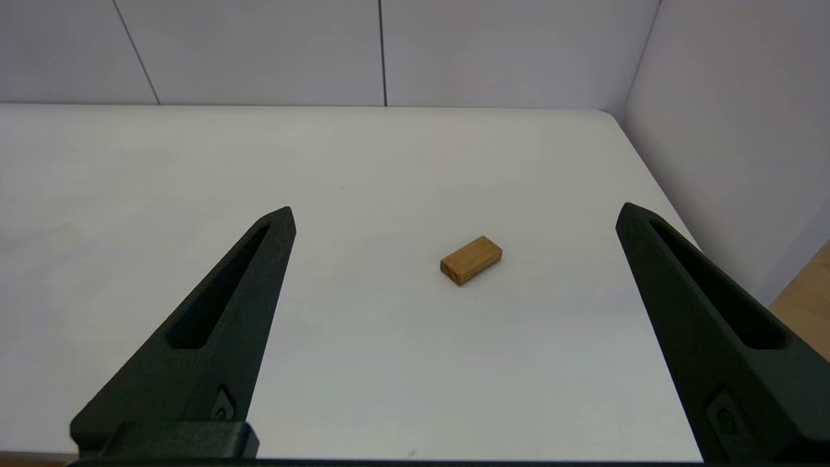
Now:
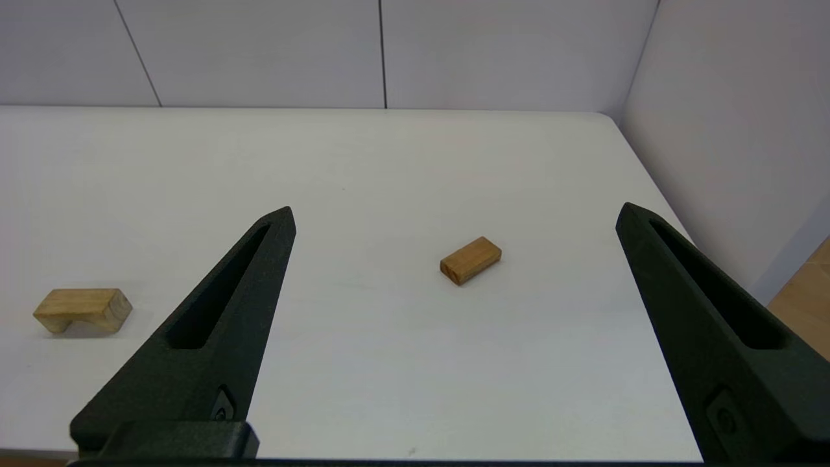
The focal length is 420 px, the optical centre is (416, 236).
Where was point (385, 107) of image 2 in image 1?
[385, 105]
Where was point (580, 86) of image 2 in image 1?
[581, 84]
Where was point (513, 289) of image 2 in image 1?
[513, 289]
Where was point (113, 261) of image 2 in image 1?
[112, 261]
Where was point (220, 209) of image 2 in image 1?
[220, 208]
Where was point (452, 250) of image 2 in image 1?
[453, 249]
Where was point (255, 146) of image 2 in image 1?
[254, 144]
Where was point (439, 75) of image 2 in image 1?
[439, 73]
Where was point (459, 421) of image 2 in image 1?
[459, 422]
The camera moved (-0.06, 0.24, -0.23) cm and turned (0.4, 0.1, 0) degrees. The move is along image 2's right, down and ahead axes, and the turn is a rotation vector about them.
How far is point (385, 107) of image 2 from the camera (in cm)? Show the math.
Match in image 1: (385, 105)
Lens distortion: small
With the camera's turn undone = (385, 105) rotated by (-0.4, -0.1, 0) degrees = (384, 108)
Parallax in x = 384 - 385 = -1 px, too small to triangulate
Estimated depth ≈ 74.2 cm
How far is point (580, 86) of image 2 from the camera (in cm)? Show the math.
Match in image 1: (581, 84)
Lens distortion: small
With the camera's turn undone = (581, 84) rotated by (-0.4, -0.1, 0) degrees = (580, 87)
Parallax in y = 87 - 86 = 1 px, too small to triangulate
Estimated depth ≈ 70.2 cm
